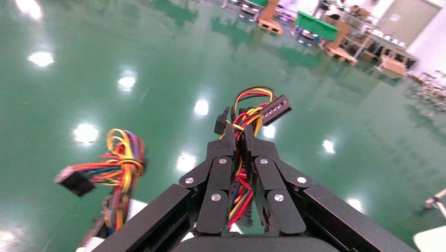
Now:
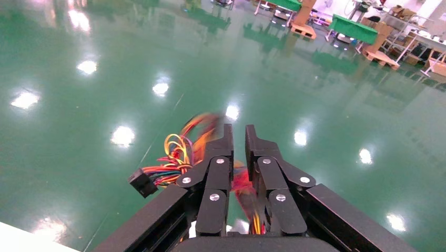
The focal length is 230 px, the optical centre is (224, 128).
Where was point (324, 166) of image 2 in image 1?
[290, 157]
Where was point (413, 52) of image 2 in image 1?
[368, 49]
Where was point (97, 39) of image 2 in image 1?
[50, 28]
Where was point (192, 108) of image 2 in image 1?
[158, 103]
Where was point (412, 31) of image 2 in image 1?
[367, 30]
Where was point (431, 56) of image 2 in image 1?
[383, 53]
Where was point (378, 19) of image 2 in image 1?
[338, 17]
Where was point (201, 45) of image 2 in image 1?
[168, 38]
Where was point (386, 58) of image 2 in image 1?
[346, 54]
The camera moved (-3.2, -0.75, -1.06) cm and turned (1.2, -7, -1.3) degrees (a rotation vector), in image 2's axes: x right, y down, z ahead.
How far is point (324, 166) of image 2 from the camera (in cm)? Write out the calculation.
Same point in image 1: (290, 157)
Lens distortion: small
Without the rotation = (290, 157) rotated by (-1.2, 7, 1.3) degrees = (321, 165)
Parallax in x = 321 − 324 = -3 px, too small to triangulate
Estimated depth ≈ 196.4 cm
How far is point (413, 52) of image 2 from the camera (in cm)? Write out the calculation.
Same point in image 1: (368, 49)
Lens distortion: small
Without the rotation = (368, 49) rotated by (-1.2, 7, 1.3) degrees = (411, 51)
Parallax in x = 411 − 413 = -2 px, too small to triangulate
Estimated depth ≈ 556.4 cm
